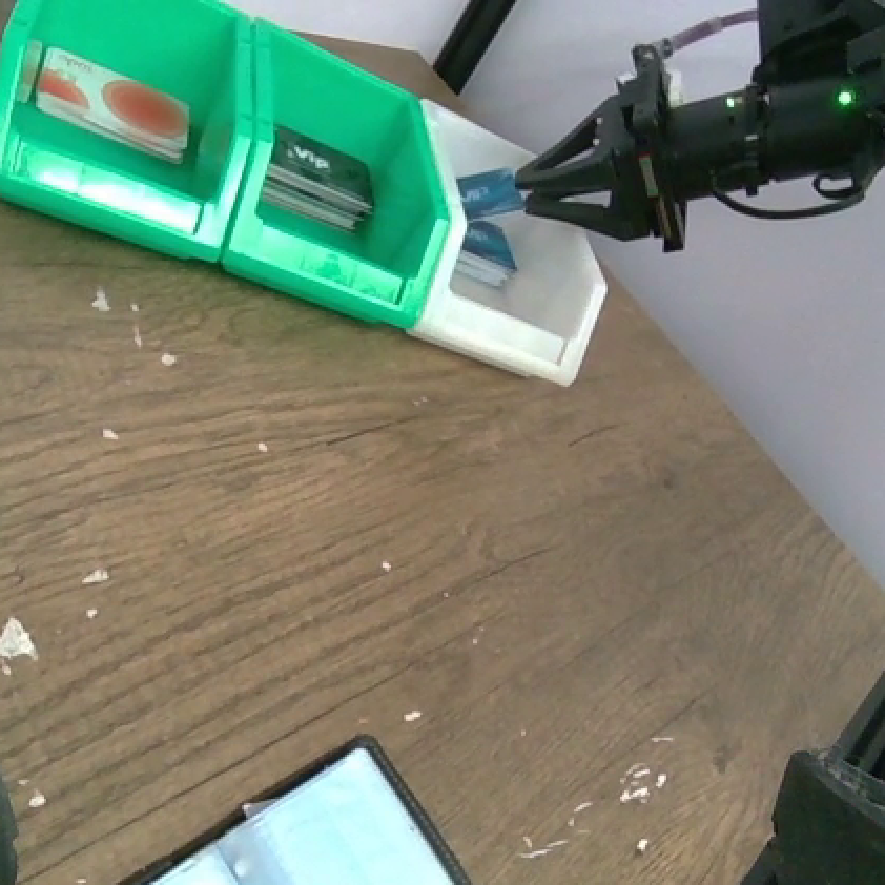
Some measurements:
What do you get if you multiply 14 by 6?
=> 84
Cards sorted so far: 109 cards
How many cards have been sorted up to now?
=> 109 cards
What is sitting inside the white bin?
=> A small stack of blue cards is in the white bin.
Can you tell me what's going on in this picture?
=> A black robotic gripper holds a blue card over a white bin beside two green bins of cards, on a brown table scattered with pale flakes.
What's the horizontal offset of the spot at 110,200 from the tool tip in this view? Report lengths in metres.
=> From here, 0.140 metres left.
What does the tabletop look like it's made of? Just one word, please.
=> Wood
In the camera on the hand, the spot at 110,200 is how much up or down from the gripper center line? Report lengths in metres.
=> 0.041 metres up.
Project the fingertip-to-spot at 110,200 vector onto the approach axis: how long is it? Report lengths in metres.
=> Looks like 0.363 metres.
